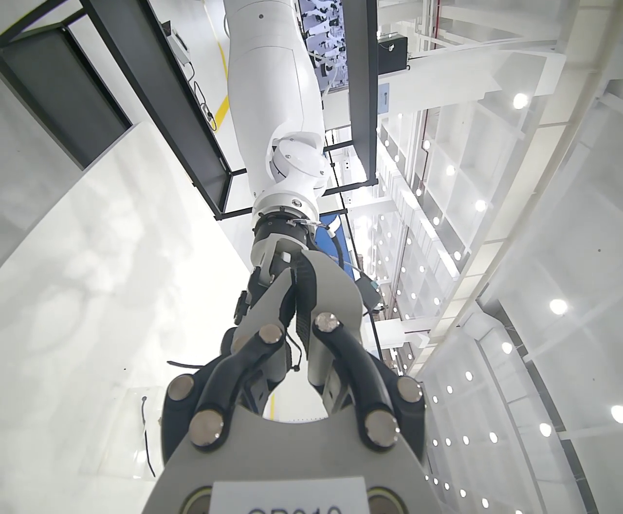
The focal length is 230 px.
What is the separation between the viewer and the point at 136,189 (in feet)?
1.075

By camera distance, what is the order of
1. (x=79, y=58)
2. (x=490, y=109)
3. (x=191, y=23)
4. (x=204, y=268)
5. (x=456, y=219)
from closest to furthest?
1. (x=204, y=268)
2. (x=79, y=58)
3. (x=191, y=23)
4. (x=490, y=109)
5. (x=456, y=219)

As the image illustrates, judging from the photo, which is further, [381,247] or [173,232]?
[381,247]

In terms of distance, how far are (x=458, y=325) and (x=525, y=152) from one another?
2690 millimetres

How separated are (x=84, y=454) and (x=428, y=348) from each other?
493.8cm

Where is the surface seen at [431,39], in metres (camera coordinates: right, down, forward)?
(1.468, -2.430, 2.725)

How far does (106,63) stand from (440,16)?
142.00 inches

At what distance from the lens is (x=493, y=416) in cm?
315.1

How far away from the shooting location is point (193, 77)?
1.748 meters

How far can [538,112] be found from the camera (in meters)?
2.107

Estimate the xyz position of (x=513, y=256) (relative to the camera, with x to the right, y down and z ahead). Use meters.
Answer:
(2.455, 0.144, 2.787)

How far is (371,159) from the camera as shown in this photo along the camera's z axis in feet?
2.576

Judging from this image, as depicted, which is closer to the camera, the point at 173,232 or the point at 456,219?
the point at 173,232

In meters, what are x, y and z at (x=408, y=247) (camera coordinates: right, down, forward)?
(1.869, 0.064, 4.485)

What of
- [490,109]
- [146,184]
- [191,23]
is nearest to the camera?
[146,184]

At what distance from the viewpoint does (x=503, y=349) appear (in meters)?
2.961

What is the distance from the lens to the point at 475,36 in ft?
8.206

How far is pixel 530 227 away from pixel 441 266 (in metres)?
1.327

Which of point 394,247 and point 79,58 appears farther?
point 394,247

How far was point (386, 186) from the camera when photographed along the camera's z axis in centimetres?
423.7

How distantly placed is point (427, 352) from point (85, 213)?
16.838 ft

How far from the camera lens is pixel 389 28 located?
3.138 m

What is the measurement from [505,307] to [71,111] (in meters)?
4.124
